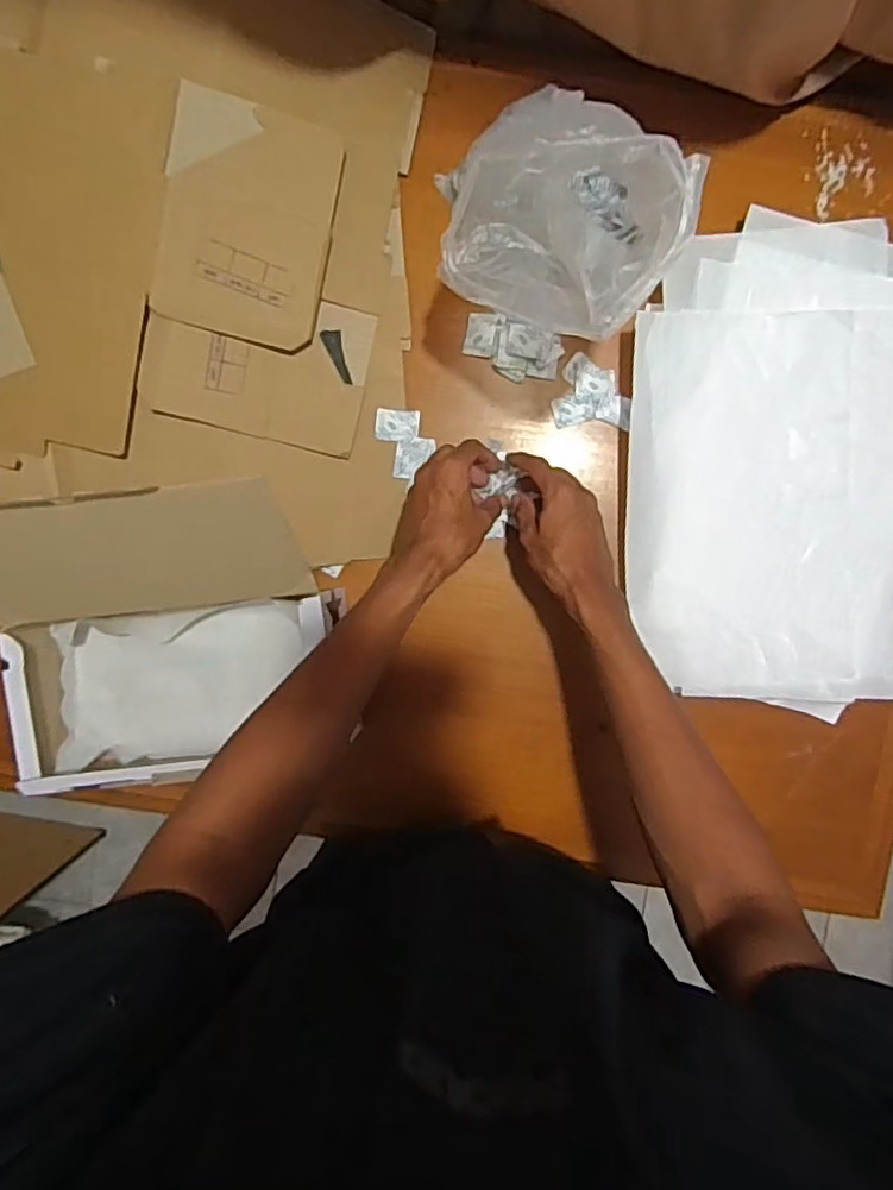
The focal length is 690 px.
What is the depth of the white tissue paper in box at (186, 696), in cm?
68.5
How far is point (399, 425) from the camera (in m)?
0.659
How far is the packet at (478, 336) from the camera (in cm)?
65.7
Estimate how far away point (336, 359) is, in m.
0.638
